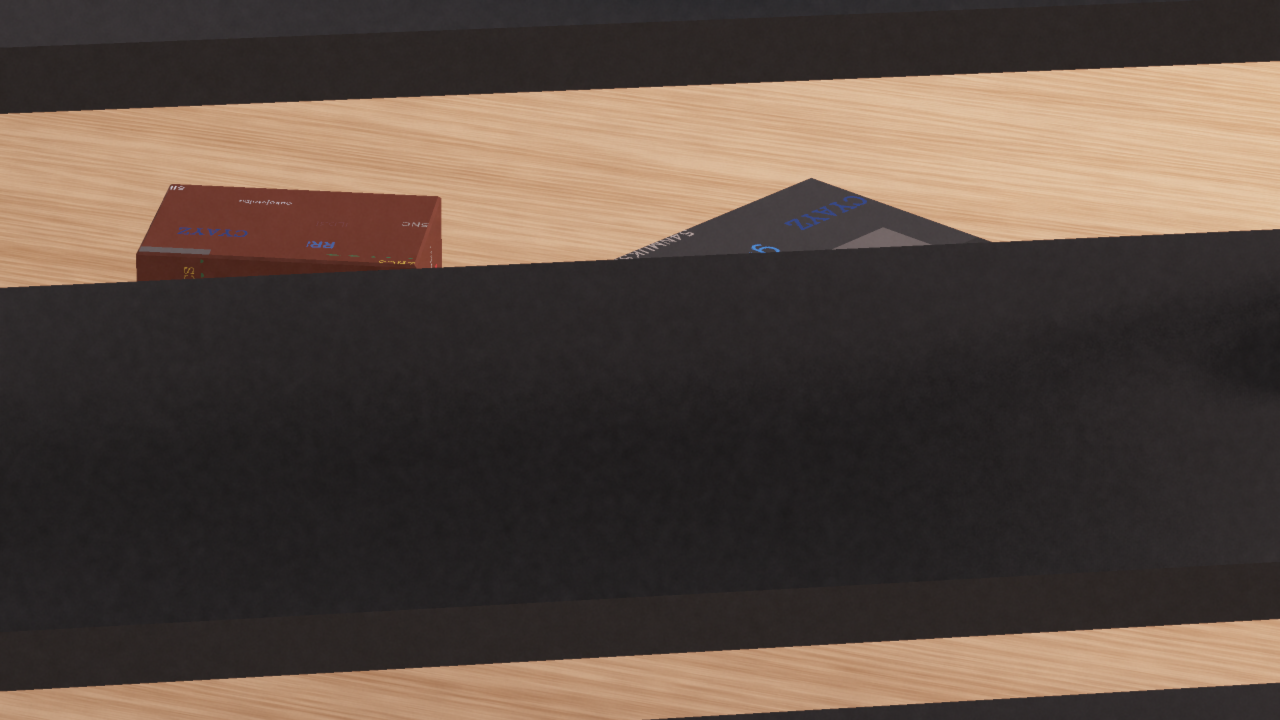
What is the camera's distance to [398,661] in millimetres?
1016

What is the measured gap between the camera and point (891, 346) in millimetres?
1136

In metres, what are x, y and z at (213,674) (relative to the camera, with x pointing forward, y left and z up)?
(1.011, 0.091, -0.067)

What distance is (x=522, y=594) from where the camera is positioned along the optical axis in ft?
3.34

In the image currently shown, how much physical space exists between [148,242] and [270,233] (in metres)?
0.04

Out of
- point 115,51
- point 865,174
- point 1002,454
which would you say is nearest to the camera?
point 115,51

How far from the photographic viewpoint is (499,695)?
1.28 metres

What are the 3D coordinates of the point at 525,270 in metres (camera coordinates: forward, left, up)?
(1.176, 0.028, 0.022)

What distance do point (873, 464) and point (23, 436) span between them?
19.4 cm

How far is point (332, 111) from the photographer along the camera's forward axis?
1.66 meters

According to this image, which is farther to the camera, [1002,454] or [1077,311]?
[1077,311]

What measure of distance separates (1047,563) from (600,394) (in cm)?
13.0

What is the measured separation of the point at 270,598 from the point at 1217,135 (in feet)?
2.32

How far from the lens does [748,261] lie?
118.2 centimetres

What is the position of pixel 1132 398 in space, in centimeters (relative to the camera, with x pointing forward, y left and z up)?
(111.1, -11.5, -0.9)

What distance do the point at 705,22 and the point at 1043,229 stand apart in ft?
2.04

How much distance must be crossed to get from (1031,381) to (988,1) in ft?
0.54

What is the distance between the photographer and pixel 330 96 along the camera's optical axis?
37.79 inches

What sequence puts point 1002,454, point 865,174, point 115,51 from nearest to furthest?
point 115,51 < point 1002,454 < point 865,174

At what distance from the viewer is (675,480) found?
1.07 m

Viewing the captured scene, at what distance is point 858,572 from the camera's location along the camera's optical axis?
102.8 centimetres

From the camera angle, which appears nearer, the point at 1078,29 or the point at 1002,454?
the point at 1078,29
